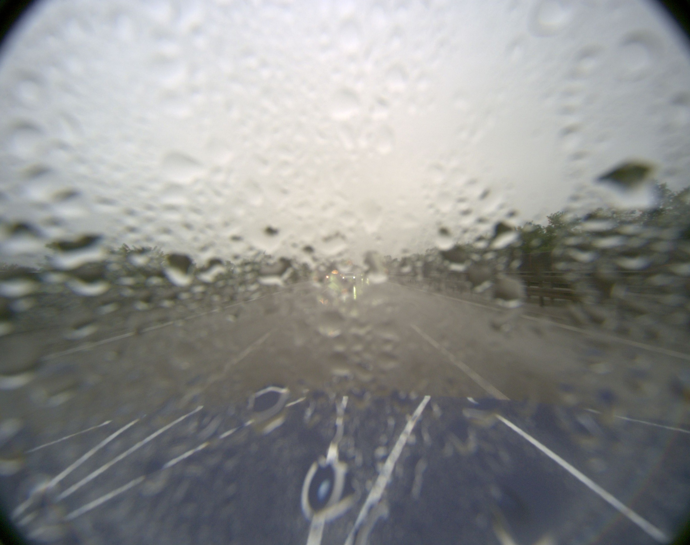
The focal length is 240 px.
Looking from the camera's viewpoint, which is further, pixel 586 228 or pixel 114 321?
pixel 586 228

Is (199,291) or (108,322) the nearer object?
(108,322)

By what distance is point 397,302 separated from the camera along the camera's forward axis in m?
12.0

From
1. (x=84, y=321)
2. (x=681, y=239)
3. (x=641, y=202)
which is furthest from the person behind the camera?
(x=641, y=202)

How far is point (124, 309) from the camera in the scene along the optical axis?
10662 mm

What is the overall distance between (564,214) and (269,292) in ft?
143

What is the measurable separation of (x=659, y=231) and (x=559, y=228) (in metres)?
12.8

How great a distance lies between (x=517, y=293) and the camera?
9.92m

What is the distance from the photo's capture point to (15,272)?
58.3 metres

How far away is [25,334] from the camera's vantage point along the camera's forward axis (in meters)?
7.28

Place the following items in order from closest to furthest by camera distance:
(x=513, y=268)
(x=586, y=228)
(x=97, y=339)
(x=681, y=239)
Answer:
1. (x=97, y=339)
2. (x=681, y=239)
3. (x=586, y=228)
4. (x=513, y=268)

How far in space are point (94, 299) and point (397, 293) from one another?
14384 mm

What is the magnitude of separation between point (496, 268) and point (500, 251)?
3.59 meters

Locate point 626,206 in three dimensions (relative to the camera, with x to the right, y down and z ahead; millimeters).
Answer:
(31100, -7643, 26881)

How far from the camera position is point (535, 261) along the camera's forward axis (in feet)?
119

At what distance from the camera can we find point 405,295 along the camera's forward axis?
46.4ft

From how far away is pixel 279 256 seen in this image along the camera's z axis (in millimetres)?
8423

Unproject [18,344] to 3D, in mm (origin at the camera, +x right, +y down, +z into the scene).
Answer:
(-8989, 1889, 6638)

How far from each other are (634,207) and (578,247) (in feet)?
20.0

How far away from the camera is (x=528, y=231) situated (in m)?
40.7

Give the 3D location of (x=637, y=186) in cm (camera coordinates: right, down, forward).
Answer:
(3147, -958, 2622)

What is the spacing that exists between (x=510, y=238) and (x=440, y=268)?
98.8ft

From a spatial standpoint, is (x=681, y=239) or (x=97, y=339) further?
(x=681, y=239)
